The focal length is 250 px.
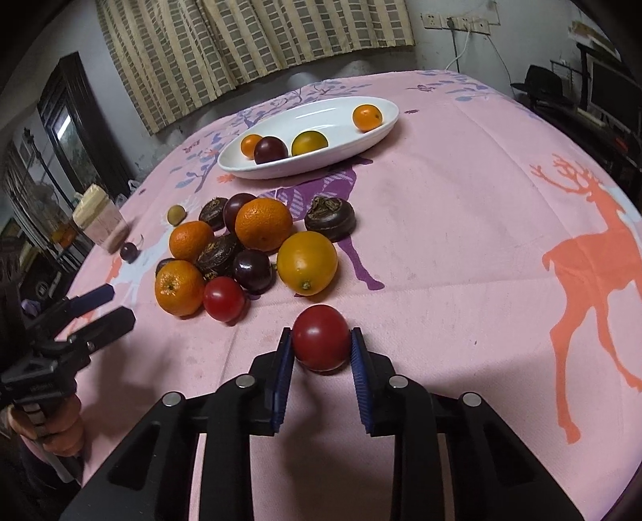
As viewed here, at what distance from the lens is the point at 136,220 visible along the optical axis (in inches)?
14.62

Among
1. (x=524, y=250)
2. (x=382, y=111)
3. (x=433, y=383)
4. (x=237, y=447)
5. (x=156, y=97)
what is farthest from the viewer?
(x=156, y=97)

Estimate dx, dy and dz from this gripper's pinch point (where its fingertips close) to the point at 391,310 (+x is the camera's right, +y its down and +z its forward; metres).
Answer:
(0.037, -0.016, 0.002)

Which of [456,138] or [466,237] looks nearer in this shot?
[466,237]

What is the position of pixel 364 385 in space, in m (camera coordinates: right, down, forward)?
(0.014, 0.039, 0.078)

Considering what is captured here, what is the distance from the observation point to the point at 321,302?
149 mm

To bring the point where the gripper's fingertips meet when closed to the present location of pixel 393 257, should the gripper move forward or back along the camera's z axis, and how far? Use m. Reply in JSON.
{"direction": "forward", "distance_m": 0.025}

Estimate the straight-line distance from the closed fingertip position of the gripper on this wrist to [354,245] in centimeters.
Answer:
7.3

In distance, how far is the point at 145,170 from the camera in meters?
1.223

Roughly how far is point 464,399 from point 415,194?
6.47 inches

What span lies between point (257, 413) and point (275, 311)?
0.092 m

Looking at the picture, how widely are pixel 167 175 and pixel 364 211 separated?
1.705 feet

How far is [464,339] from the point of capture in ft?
0.352

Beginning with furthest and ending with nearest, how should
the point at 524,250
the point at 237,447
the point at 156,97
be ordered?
the point at 156,97, the point at 524,250, the point at 237,447

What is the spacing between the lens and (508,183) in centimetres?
16.1

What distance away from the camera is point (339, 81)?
552 millimetres

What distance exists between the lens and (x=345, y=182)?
0.727 feet

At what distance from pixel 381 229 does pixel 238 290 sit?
10.7 cm

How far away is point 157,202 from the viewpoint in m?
0.376

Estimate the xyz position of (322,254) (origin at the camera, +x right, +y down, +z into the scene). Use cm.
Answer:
(0.0, -1.0, 13.8)

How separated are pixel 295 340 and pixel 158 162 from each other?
4.491 feet

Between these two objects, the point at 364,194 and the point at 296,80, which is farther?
the point at 296,80

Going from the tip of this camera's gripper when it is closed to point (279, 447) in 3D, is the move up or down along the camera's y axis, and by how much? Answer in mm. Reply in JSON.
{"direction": "down", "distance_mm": 50}

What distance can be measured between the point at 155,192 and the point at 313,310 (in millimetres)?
504

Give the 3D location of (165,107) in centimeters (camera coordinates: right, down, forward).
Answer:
(-80.1, -84.5, 85.5)

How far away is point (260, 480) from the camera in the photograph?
0.088 metres
